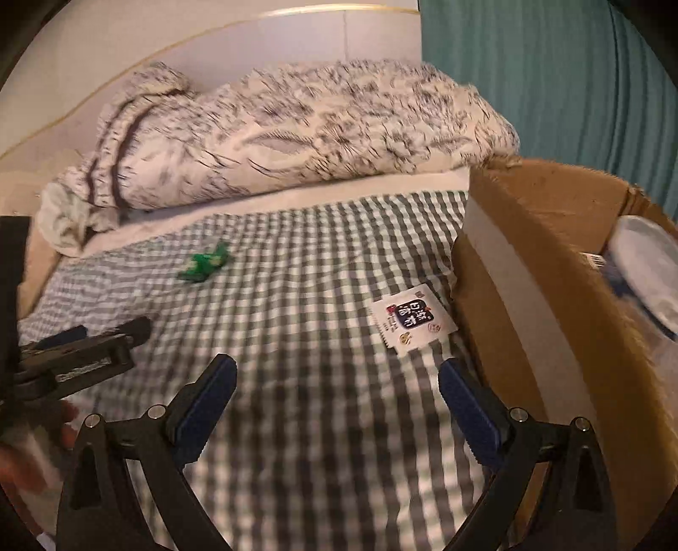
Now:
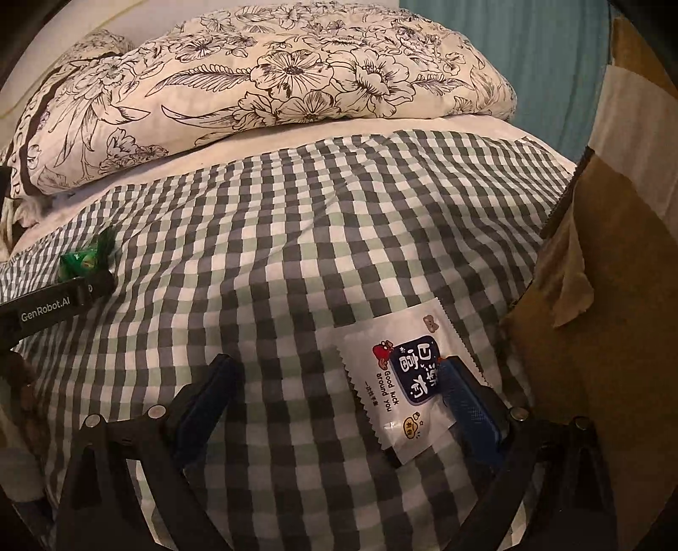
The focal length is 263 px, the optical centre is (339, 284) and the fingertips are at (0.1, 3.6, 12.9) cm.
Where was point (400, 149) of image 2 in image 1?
[412, 207]
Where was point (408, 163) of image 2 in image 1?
[416, 217]
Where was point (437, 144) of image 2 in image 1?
[437, 201]
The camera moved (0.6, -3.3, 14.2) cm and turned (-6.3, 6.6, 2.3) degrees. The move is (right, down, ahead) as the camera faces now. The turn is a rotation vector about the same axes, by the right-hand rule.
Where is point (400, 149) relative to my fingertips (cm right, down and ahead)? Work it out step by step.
Match in image 1: (412, 207)
Lens distortion: too large to triangulate
Depth ≈ 19.9 cm
Right of the camera ≈ 5.2 cm
Down from the camera ≈ -11.5 cm
Offset = (right, down, depth) - fingertips = (5.2, -11.5, 19.9) - (0.1, 3.6, 12.9) = (5.1, -15.1, 7.0) cm
Would the fingertips close on that exact spot? no
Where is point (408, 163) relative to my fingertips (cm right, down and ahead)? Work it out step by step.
Match in image 1: (416, 217)
Lens distortion: noticeable, but triangulation still works here
Without the rotation = (416, 217) rotated by (6.3, -6.6, -2.3) degrees = (383, 185)
Parallax in x = 383 - 408 = -25 px
Pixels from centre = 383 - 339 = 44 px
Depth = (focal length * move right - pixels from centre * move ahead) / parallax = (263 * 0.6 - 44 * 14.2) / (-25) = (157.8 - 624.8) / (-25) = -467 / (-25) = 18.7 cm
Right of the camera ≈ 5.5 cm
Down from the camera ≈ -9.5 cm
Offset = (right, down, depth) - fingertips = (5.5, -9.5, 18.7) - (0.1, 3.6, 12.9) = (5.4, -13.1, 5.8) cm
Would the fingertips close on that exact spot? no
